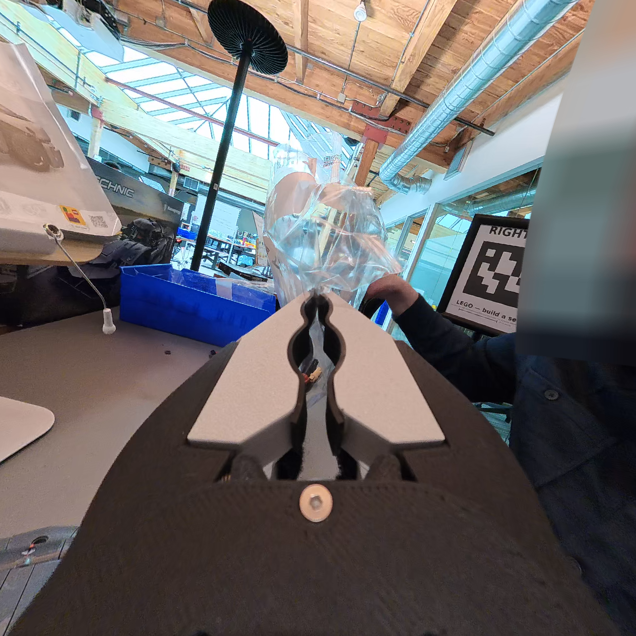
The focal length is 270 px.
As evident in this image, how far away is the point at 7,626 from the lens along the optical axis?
104mm

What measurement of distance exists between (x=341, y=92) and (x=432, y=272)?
2768mm

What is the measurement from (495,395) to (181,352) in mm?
564

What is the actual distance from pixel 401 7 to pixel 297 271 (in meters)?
3.85

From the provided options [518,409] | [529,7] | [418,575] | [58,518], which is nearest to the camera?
[418,575]

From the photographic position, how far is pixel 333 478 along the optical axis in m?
0.30

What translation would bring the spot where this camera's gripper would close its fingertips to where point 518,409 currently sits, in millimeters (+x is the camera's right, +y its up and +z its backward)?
(271, -139, -208)

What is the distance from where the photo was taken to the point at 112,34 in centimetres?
319.7

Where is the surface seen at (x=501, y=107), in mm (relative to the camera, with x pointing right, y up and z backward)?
(2096, 2406, -3050)

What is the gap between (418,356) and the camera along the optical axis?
0.09m

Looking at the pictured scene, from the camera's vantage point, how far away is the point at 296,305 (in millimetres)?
115

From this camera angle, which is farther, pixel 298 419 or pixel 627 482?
pixel 627 482

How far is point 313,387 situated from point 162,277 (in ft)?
2.03

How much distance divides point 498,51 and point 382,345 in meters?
2.71

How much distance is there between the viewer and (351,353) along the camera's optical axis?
90 mm

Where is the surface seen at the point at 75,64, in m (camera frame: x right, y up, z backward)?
(-4.138, 4.313, -4.545)

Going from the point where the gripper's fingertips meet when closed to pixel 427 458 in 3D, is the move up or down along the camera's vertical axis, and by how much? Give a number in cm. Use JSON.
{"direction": "down", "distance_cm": 4.7}

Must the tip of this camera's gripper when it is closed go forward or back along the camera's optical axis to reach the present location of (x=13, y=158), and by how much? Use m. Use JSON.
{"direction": "forward", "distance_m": 0.056}

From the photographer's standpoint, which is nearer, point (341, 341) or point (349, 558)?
point (349, 558)

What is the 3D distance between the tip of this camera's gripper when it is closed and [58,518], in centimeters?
23.6

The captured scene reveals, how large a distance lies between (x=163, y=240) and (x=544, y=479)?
0.82 m

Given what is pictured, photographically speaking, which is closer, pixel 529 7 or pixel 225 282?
pixel 225 282

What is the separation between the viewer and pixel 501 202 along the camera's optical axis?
3507 millimetres

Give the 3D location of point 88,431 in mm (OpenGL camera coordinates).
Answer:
(-219, -109, -255)

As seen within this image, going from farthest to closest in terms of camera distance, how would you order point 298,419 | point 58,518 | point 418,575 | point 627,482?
point 627,482, point 58,518, point 298,419, point 418,575

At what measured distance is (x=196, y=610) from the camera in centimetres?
3.8

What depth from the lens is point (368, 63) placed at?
3.31 meters
